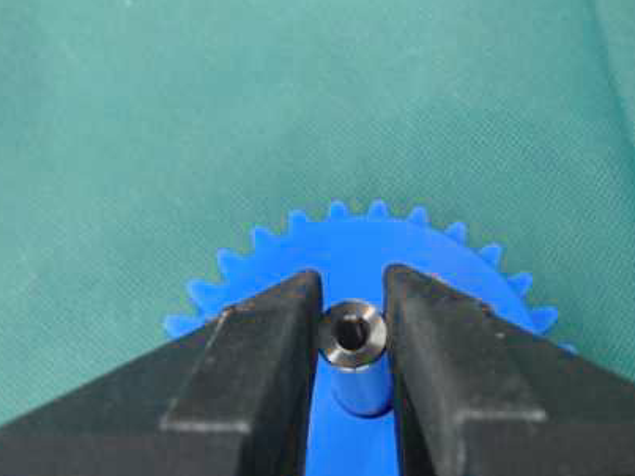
Query: how far away is the spot at pixel (393, 107) from the camera in this shot
Measure in mm. Roughly is fine. Leave out the unit.
Result: 222
Query: How far is the spot at pixel (120, 115) away from the spot at pixel (441, 153) (mm)? Roughly is fine. Leave out the unit.
Result: 69
Query: Work out how far the spot at pixel (155, 152) is from the camera's viewpoint. Measure in mm. Roughly is fine. Leave out the unit.
Result: 219
Query: distance the spot at pixel (52, 314) and the spot at pixel (155, 152)
Measure in mm. Roughly is fine. Leave out the unit.
Result: 40
Query: Let me know the depth of the spot at pixel (419, 137). Measure in mm. Roughly is fine. Leave out the unit.
Result: 219
Query: Estimate how far from the lens the spot at pixel (52, 314) is. Measure in mm. Roughly is fine. Leave out the unit.
Result: 212
Query: How far do you reckon the spot at pixel (393, 107) is from the spot at pixel (172, 251) (mm)? Roughly is fine. Leave out the unit.
Result: 56
